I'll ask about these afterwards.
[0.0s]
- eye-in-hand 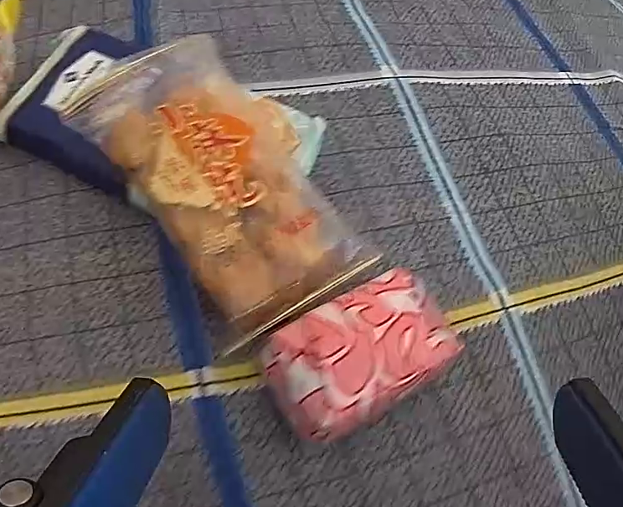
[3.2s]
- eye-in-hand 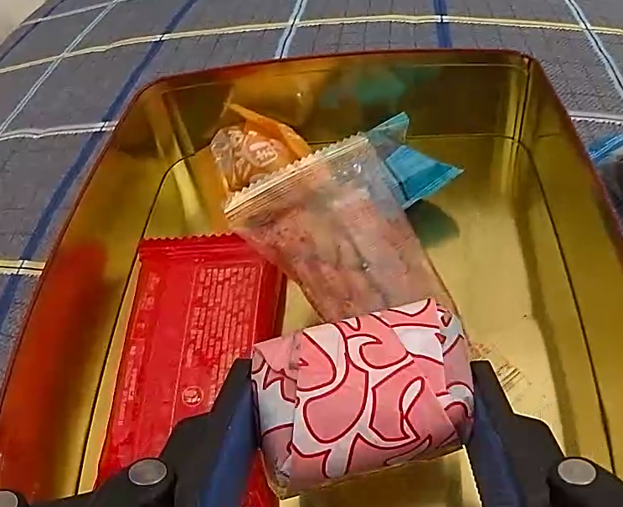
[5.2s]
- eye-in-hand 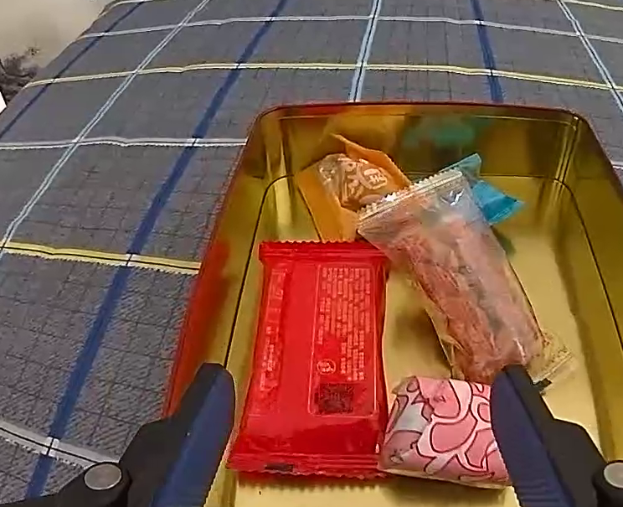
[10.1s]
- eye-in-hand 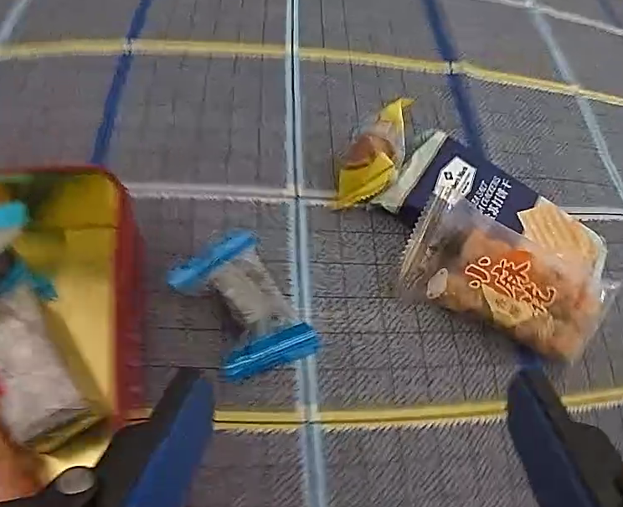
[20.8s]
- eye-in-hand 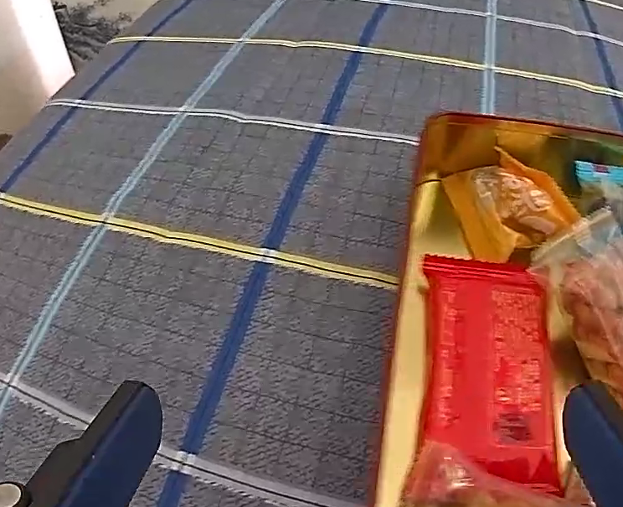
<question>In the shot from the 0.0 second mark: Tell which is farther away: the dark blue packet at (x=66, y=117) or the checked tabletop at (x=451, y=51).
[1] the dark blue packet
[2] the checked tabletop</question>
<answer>[2]</answer>
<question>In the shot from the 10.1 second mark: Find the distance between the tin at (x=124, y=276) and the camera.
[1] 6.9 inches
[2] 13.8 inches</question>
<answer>[1]</answer>
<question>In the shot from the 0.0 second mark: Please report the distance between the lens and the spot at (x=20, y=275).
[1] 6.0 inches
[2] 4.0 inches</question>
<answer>[1]</answer>
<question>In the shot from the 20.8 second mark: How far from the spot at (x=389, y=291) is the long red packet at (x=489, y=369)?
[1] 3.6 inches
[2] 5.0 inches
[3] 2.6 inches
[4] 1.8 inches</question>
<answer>[3]</answer>
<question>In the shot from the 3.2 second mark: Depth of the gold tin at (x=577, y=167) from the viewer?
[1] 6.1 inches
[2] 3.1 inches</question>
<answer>[1]</answer>
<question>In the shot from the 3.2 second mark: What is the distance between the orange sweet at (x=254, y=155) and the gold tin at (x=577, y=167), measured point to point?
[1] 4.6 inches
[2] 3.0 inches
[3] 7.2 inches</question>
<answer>[1]</answer>
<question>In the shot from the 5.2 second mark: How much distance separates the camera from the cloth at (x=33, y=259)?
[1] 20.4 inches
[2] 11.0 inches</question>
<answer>[2]</answer>
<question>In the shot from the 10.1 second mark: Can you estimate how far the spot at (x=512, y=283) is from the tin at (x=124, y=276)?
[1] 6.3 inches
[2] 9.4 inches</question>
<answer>[1]</answer>
